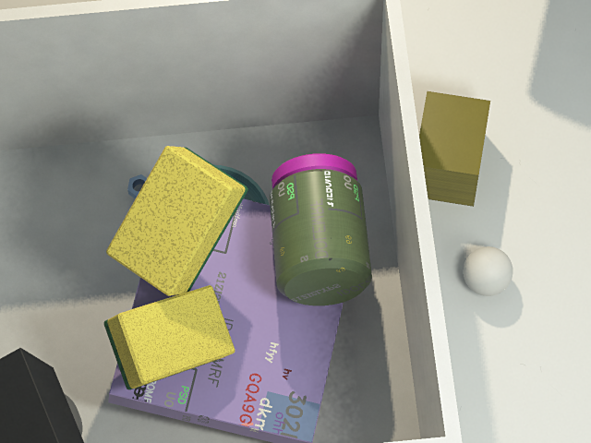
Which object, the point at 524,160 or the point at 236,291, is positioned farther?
the point at 524,160

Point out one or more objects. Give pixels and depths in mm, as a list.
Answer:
- block (452, 146): 1503 mm
- sponge (169, 337): 1383 mm

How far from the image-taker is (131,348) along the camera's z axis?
1.36 metres

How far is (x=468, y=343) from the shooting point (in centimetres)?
149.3

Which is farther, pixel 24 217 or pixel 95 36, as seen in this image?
pixel 24 217

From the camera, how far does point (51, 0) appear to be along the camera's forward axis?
164.9 centimetres

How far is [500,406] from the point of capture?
4.820ft

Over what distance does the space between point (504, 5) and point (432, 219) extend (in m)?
0.23

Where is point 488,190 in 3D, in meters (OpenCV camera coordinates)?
(0.172, -0.028, 1.555)

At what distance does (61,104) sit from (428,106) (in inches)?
12.60

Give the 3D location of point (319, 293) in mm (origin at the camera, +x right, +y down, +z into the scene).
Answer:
(20, 59, 1421)

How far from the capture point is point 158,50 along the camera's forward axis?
4.746 ft

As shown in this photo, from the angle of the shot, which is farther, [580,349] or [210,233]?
[580,349]

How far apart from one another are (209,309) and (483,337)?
0.25 metres

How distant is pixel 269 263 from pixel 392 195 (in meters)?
0.13

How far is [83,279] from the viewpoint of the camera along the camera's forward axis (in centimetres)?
152.4

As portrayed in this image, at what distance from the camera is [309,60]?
1485mm

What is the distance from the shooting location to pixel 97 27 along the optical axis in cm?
140.5
